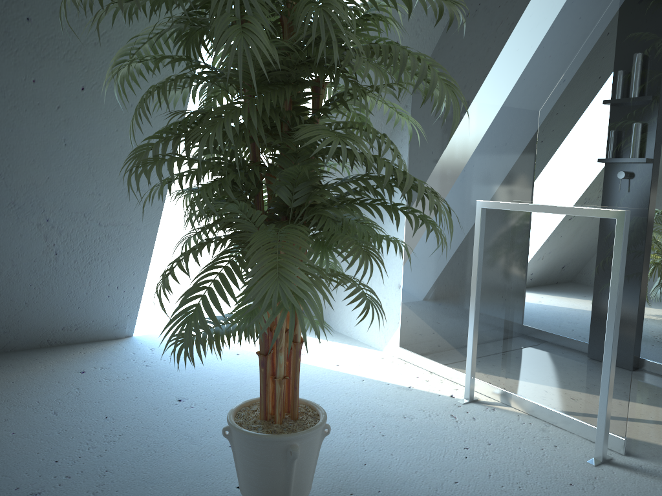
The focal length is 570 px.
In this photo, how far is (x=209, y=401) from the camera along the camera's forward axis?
7.77 ft

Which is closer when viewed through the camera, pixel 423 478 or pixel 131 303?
pixel 423 478

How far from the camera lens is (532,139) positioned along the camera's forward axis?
2.27 m

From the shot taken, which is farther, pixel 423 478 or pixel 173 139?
pixel 423 478

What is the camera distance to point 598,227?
2056 millimetres

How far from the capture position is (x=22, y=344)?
292cm

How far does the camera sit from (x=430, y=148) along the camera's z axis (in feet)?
9.04

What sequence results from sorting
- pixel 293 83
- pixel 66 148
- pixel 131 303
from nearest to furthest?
pixel 293 83 → pixel 66 148 → pixel 131 303

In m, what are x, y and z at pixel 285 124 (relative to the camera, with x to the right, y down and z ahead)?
(-0.12, -0.32, 1.51)

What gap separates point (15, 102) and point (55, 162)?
0.30 metres

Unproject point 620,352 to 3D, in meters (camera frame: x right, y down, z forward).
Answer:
(1.02, 0.37, 2.01)

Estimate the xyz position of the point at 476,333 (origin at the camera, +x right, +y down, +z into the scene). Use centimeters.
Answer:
(61, 36, 242)

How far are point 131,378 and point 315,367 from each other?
86cm

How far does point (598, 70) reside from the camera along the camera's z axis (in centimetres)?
203

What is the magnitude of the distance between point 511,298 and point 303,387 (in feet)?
3.22

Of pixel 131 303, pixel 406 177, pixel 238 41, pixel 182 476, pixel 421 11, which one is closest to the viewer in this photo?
pixel 238 41

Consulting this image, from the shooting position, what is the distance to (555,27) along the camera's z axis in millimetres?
2170

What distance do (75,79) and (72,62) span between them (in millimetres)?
67

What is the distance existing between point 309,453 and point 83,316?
6.11 feet

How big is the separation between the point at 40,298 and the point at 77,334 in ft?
1.21

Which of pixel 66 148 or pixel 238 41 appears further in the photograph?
pixel 66 148

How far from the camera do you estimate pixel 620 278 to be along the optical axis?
187 cm

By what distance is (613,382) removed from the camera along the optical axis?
1.93 metres
